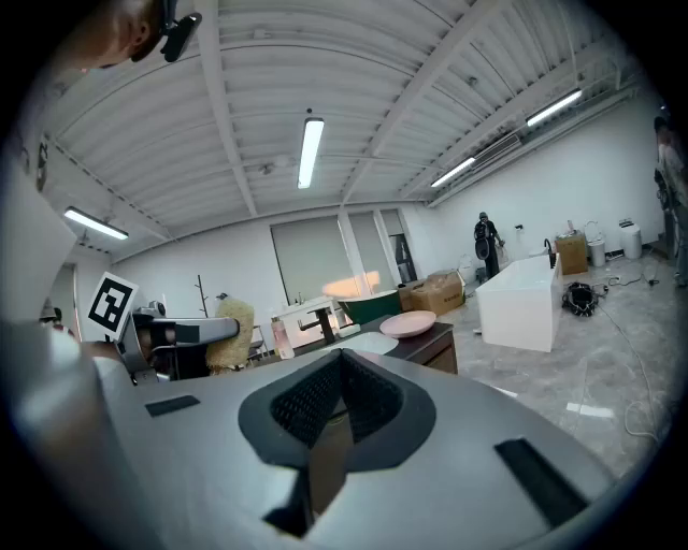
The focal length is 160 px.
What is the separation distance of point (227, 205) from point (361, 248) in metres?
3.094

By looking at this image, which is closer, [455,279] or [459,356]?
[459,356]

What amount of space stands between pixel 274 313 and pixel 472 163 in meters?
5.560

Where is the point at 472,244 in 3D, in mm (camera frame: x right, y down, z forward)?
(3646, -777, 3884)

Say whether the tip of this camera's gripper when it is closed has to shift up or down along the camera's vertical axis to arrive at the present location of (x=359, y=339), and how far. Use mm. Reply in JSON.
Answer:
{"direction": "down", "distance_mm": 277}

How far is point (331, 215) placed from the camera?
377.4cm

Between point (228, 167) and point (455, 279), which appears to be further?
point (455, 279)

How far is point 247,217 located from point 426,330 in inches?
139.59

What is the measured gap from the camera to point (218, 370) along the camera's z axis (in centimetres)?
16.1

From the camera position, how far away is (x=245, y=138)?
1.443 m

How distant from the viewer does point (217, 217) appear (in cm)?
275.2

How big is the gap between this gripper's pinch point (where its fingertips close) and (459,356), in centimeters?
187.1

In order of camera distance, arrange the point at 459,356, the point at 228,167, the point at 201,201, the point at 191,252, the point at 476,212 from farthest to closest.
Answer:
the point at 476,212 → the point at 191,252 → the point at 201,201 → the point at 228,167 → the point at 459,356

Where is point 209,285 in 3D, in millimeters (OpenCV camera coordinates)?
(-2652, 266, 2670)

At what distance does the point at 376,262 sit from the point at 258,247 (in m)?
2.773

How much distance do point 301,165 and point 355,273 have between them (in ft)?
8.221

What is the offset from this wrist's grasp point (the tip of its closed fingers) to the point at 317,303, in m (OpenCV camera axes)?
(-0.466, 0.523, 2.791)

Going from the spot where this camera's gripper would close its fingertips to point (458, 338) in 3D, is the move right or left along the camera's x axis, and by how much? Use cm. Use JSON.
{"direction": "right", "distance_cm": 138.2}

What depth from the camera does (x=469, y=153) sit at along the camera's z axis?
2584 millimetres

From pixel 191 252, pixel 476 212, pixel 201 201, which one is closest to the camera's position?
pixel 201 201

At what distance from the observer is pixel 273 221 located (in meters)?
3.317

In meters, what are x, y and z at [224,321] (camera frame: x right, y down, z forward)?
(-0.146, 0.061, 0.169)

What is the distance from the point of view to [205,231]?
279.2 cm

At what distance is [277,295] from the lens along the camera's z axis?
122.69 inches

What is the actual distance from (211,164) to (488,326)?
385.4 centimetres

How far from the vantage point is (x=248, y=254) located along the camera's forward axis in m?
3.051

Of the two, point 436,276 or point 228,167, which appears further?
point 436,276
